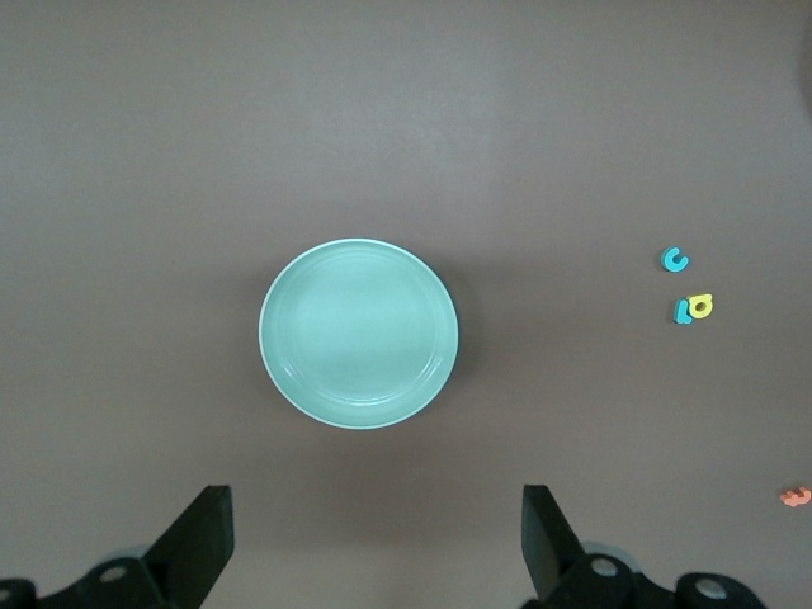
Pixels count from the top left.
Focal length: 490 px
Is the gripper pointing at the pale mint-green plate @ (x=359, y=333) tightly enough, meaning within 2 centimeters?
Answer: no
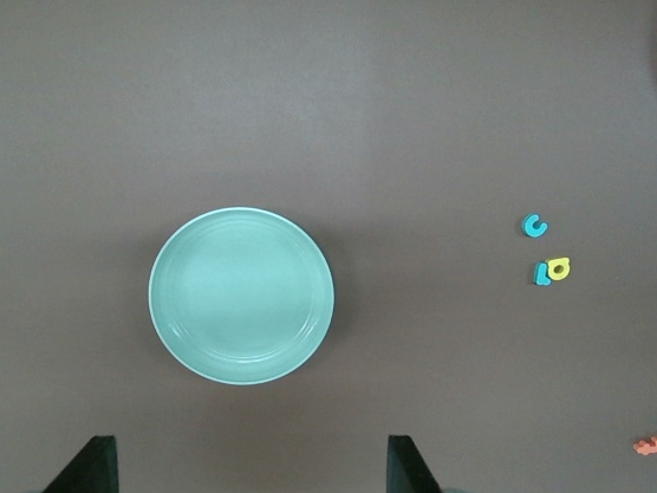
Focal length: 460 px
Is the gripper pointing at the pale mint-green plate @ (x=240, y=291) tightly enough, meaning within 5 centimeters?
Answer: yes
